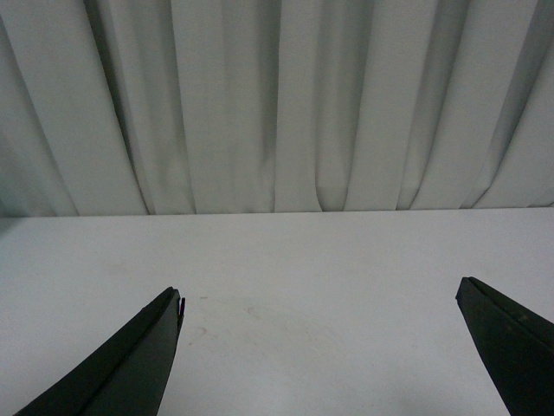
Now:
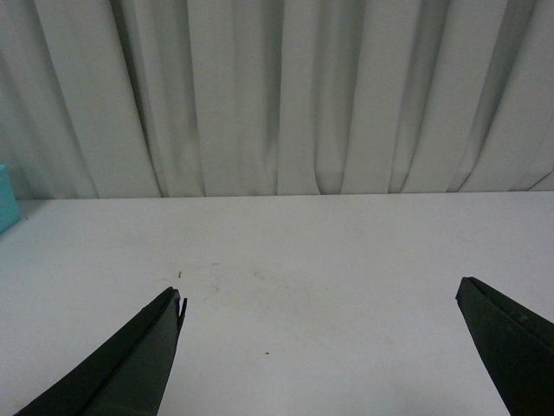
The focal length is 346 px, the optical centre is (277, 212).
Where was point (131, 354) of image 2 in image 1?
on the gripper
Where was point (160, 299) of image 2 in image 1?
on the gripper
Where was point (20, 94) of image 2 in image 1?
out of view
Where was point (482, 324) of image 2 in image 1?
on the gripper
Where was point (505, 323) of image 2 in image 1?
on the gripper
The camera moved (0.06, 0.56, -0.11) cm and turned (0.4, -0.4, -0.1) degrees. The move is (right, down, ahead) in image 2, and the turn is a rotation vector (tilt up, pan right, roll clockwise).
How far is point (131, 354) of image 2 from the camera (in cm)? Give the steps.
In image 1: it moves with the camera, so can't triangulate
Depth by eye ~ 7.5 cm
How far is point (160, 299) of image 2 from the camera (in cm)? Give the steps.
In image 1: it moves with the camera, so can't triangulate
Depth by eye ~ 9.2 cm
